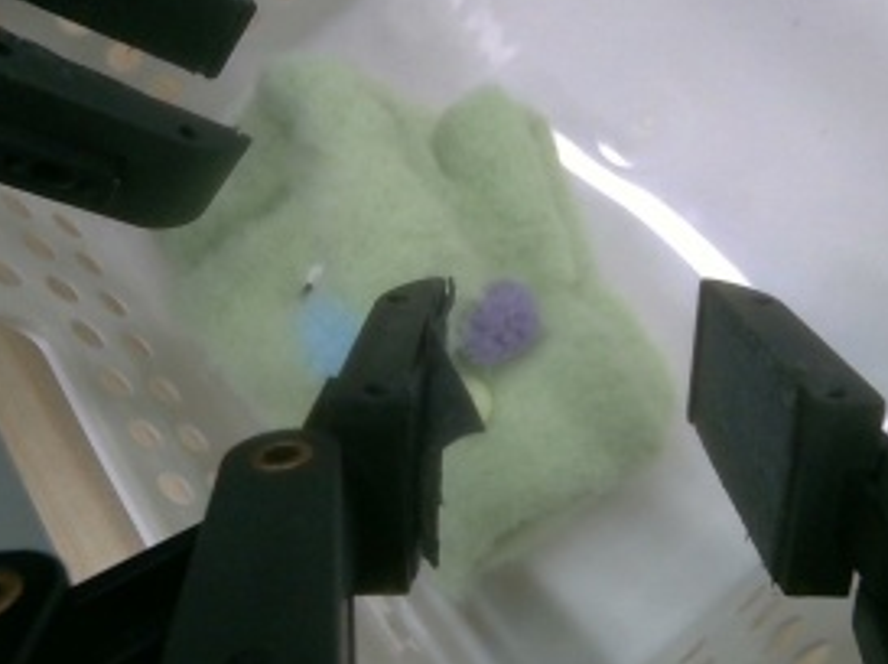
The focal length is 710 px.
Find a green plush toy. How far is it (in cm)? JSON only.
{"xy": [385, 196], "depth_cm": 13.1}
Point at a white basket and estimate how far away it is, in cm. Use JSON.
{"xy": [860, 86], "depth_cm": 17.4}
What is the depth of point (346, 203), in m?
0.133
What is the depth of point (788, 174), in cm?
17.3
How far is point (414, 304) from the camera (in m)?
0.093
